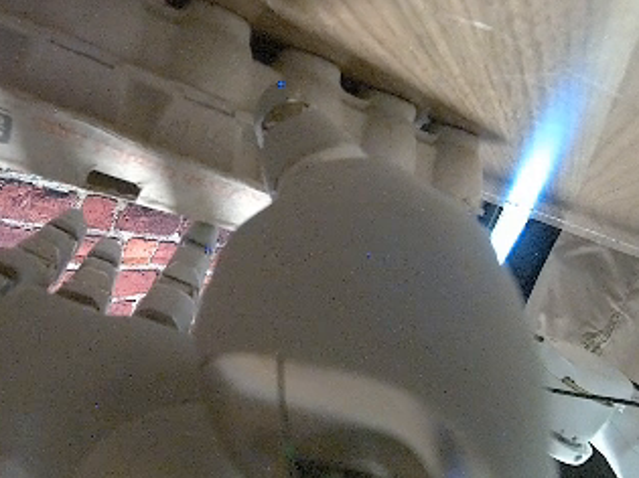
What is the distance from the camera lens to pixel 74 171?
0.14 metres

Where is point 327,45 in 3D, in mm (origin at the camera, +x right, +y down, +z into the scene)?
(2, -69, 176)

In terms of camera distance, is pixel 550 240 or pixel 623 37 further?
pixel 550 240

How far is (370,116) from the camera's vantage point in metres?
0.21

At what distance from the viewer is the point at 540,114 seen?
0.18 meters

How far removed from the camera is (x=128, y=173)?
0.473 feet

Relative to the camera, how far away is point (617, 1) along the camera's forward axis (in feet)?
0.28

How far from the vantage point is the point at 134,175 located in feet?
0.48

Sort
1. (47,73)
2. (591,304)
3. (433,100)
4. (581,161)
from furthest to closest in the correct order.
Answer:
(591,304) > (581,161) > (433,100) > (47,73)

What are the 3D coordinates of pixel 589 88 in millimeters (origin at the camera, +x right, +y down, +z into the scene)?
(66, -37, 135)

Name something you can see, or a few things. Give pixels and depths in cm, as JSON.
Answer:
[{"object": "carton", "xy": [55, 71], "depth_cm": 11.9}]

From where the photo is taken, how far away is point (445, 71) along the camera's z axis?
0.16 metres

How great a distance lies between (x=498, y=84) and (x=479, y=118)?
0.06 m

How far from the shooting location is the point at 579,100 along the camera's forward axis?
0.15 m

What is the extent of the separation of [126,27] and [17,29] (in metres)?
0.03

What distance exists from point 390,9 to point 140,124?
0.253ft

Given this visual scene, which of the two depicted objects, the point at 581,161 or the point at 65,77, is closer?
the point at 65,77

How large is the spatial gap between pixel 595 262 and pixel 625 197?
1134 millimetres
